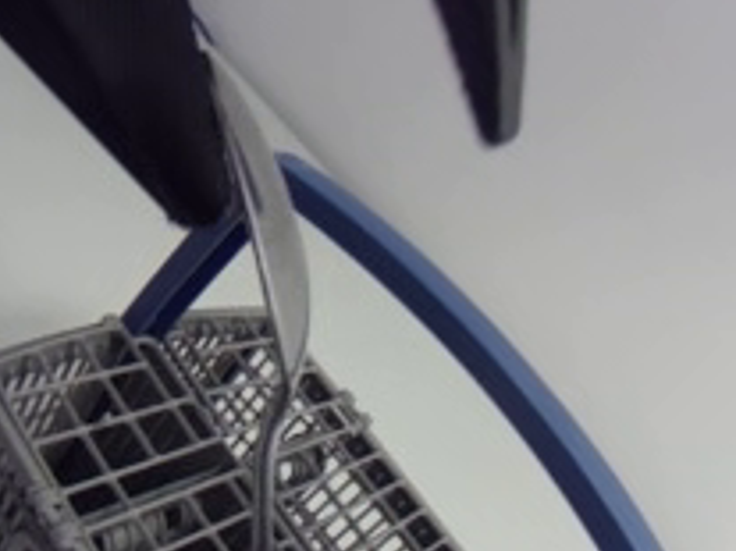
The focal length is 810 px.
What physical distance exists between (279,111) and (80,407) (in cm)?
66.4

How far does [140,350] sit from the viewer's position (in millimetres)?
278

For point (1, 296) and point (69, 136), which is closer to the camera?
point (1, 296)

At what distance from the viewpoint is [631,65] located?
25.64 inches

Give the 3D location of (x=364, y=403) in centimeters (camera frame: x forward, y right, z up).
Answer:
(56.3, -0.2, -8.9)

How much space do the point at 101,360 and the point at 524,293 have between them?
51.3cm

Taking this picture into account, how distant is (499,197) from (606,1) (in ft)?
0.670

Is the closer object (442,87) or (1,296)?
(1,296)

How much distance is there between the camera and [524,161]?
715mm

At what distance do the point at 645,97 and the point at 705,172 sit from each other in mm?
81

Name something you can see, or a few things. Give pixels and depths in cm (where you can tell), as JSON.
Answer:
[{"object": "cutlery basket", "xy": [69, 456], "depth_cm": 23.2}, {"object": "steel utensil", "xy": [272, 261]}]

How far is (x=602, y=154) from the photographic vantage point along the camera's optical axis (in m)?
0.673

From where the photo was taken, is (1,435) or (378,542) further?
(378,542)

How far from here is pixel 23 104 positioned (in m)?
0.578

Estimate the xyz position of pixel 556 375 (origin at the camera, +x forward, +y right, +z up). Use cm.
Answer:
(71.1, 17.0, -8.7)

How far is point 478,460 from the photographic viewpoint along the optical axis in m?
0.604

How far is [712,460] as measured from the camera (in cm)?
62.9

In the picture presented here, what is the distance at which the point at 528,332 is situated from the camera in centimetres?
72.5
